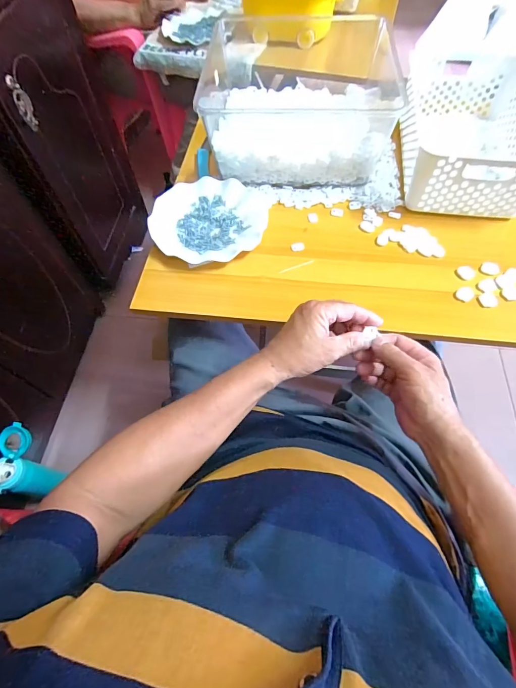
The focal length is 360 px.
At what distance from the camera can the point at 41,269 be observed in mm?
828

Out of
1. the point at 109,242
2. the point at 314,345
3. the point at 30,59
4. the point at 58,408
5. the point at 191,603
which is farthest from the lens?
the point at 109,242

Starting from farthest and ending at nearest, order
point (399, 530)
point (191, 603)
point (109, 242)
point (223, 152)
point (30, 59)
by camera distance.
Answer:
1. point (109, 242)
2. point (30, 59)
3. point (223, 152)
4. point (399, 530)
5. point (191, 603)

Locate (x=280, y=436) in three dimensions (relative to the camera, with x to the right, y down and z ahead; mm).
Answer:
(27, 113, 435)

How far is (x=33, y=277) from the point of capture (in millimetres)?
811

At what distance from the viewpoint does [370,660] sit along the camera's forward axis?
19.3cm

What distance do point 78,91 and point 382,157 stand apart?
0.71 meters

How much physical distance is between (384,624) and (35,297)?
894 millimetres

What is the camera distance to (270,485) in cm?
31.8

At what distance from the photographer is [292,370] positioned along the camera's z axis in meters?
0.38

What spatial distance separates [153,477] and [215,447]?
69 millimetres

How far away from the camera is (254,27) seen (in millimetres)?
851

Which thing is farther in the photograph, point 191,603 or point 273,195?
point 273,195

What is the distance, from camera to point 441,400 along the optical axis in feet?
1.18

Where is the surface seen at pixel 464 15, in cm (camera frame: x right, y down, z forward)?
(94.4, -150.2, 163.0)

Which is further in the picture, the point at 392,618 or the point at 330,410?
the point at 330,410

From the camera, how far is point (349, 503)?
30.1 cm

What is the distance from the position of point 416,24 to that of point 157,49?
5.394ft

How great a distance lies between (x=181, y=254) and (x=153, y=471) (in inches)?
12.69

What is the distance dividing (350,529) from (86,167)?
98.2cm

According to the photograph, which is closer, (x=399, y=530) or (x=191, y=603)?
(x=191, y=603)

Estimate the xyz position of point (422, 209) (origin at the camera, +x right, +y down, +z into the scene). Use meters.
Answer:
(0.264, -0.215, 0.570)

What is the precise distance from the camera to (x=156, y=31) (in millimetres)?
912
